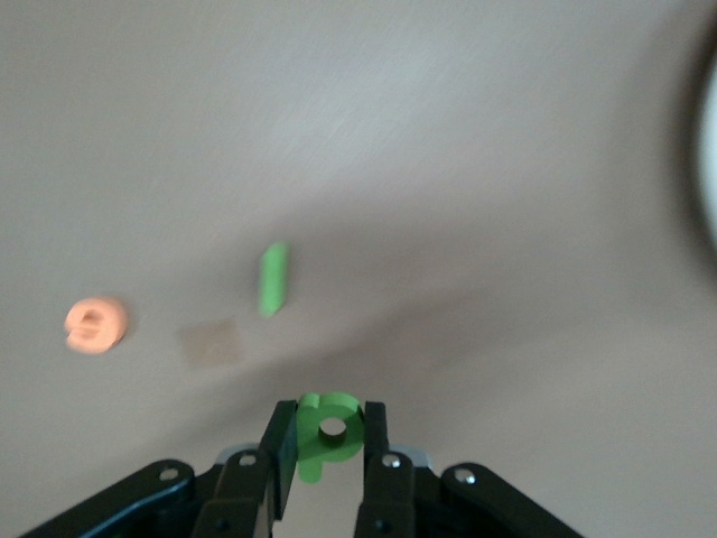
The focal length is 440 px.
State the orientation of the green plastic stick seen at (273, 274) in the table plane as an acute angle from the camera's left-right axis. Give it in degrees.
Around 84 deg

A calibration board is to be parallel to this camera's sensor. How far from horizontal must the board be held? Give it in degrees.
Around 11 deg

